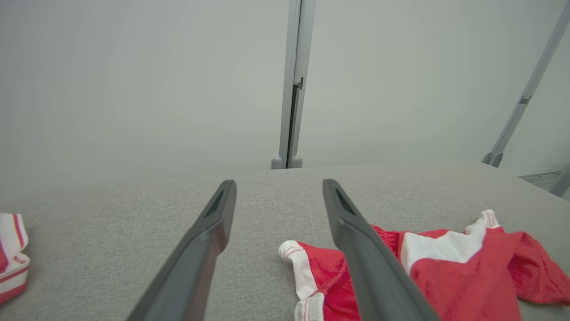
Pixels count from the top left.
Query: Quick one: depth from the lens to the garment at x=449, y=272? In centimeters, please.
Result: Maybe 18.5 centimeters.
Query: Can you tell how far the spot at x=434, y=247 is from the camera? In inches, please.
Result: Close to 8.4 inches.
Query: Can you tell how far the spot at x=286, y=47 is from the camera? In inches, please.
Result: The camera is 24.4 inches from the spot at x=286, y=47.
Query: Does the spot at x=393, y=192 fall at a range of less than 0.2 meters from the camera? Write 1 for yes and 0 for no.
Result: 0
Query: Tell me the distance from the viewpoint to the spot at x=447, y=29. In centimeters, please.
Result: 69.2 centimeters or so.
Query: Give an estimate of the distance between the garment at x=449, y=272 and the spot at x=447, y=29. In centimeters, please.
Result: roughly 83.9 centimeters
